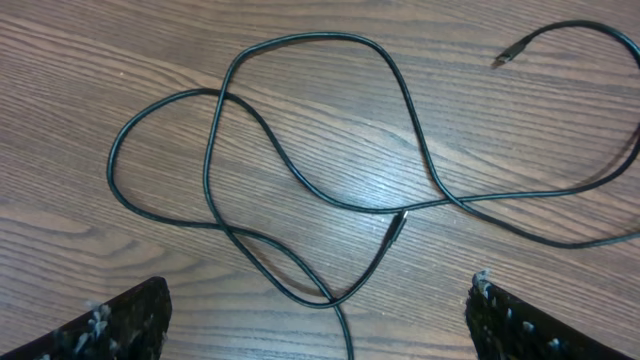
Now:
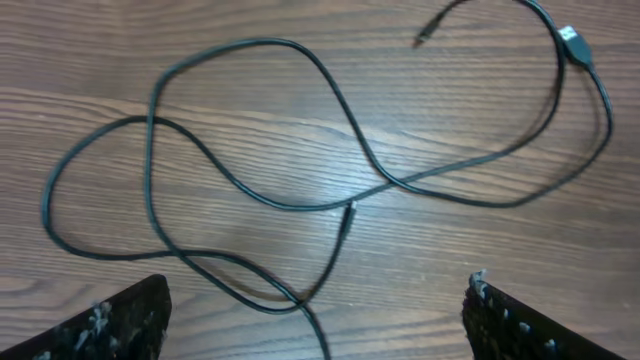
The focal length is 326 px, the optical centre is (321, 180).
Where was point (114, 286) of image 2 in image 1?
[159, 247]
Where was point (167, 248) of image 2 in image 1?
[215, 221]
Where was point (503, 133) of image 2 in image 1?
[572, 170]
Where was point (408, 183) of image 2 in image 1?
[464, 203]
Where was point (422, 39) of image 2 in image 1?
[504, 60]
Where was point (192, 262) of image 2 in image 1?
[237, 240]
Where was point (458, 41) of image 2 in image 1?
[540, 68]
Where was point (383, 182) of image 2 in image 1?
[438, 197]
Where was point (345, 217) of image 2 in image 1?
[394, 225]
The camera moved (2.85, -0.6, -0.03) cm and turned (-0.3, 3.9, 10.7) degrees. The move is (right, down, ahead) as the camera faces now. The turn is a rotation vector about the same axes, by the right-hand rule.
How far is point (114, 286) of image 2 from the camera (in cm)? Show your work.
In image 1: (159, 247)
Lens distortion: small
Without the rotation = (159, 247) rotated by (0.3, -3.9, -10.7) degrees = (147, 280)
Disparity in x = 147 - 114 = 33 px
Pixels from centre = 147 - 321 = -174 px
Depth = (focal length × move right - pixels from centre × move ahead) / disparity = (326 × 2.85 - (-174) × (-0.03)) / 33 = (929.1 - 5.22) / 33 = 923.88 / 33 = 28.0 cm
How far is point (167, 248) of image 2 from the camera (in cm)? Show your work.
In image 1: (215, 221)
Lens distortion: small
Without the rotation = (215, 221) rotated by (0.3, -3.9, -10.7) degrees = (200, 242)
Disparity in x = 200 - 167 = 33 px
Pixels from centre = 200 - 321 = -121 px
Depth = (focal length × move right - pixels from centre × move ahead) / disparity = (326 × 2.85 - (-121) × (-0.03)) / 33 = (929.1 - 3.63) / 33 = 925.47 / 33 = 28.0 cm
